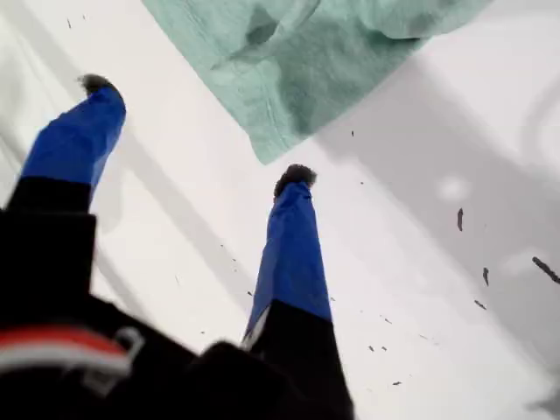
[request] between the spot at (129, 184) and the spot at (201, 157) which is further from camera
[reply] The spot at (129, 184)
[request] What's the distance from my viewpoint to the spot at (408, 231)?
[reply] 8.3in
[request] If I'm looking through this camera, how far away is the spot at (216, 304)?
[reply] 13.2in
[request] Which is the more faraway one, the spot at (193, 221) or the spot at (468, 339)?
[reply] The spot at (193, 221)
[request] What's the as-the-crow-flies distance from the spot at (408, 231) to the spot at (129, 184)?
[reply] 8.4in
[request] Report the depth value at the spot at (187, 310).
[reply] 14.2in
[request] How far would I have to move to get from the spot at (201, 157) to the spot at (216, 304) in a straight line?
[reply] 4.9in
